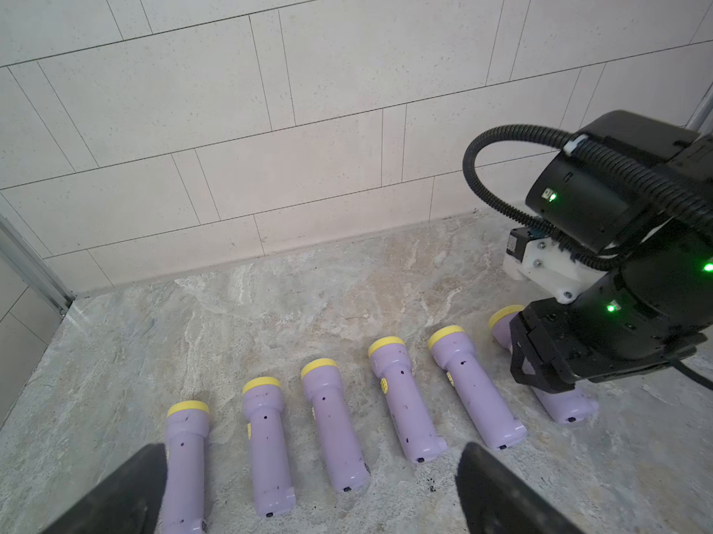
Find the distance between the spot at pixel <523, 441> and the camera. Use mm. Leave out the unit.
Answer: 324
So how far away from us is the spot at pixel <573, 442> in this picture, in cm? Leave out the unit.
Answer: 32.4
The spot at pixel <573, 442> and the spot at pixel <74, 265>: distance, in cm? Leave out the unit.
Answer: 76.4
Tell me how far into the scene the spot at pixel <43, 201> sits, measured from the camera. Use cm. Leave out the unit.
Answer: 42.6
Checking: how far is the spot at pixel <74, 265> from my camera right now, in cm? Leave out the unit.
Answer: 49.5
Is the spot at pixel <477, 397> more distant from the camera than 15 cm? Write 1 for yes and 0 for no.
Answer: 1
